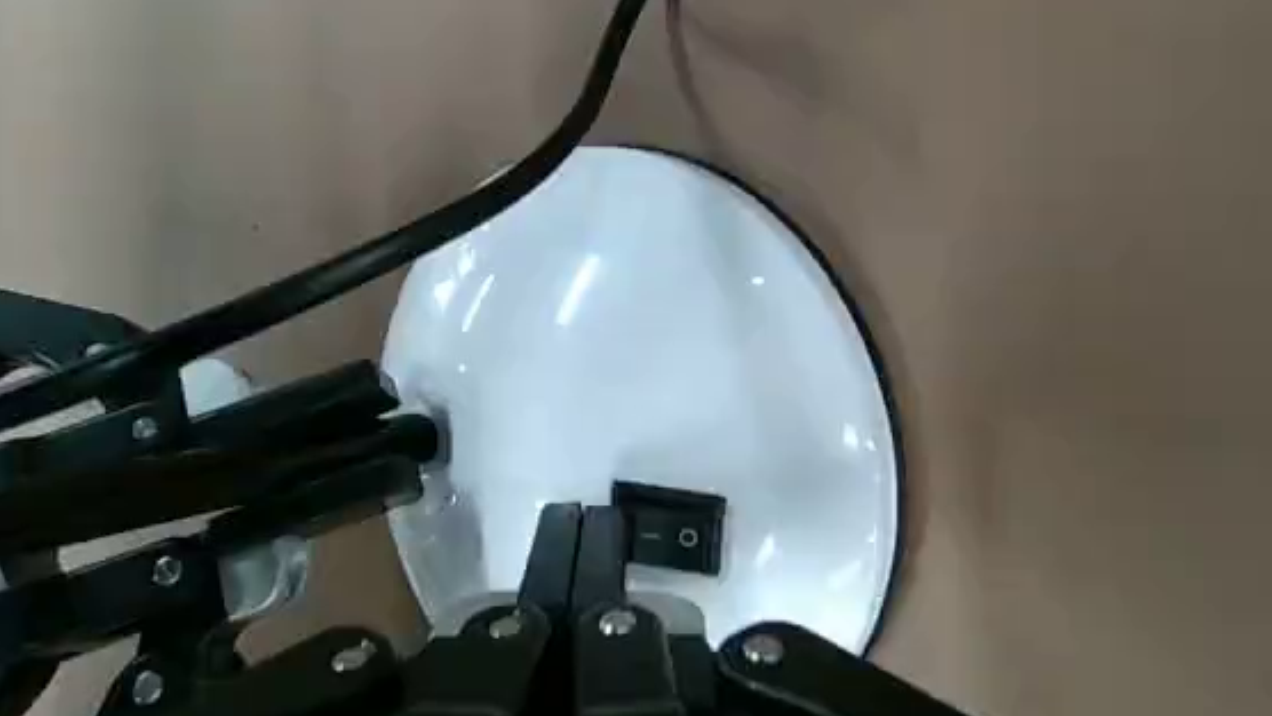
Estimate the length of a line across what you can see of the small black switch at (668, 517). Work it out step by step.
True size ≈ 1.5 cm
Opposite edges: (661, 567), (672, 490)
Size in pixels = √((672 - 661)² + (567 - 490)²) = 78 px
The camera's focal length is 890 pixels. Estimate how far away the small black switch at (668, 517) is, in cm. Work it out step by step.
Distance from the camera = focal length · true size / size in pixels = 890 · 1.5 / 78 = 17.1 cm
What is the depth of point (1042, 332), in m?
0.15
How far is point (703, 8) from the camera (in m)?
0.19
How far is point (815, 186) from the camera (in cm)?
17.6
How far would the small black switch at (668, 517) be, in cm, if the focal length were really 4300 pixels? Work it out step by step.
Distance from the camera = focal length · true size / size in pixels = 4300 · 1.5 / 78 = 82.7 cm
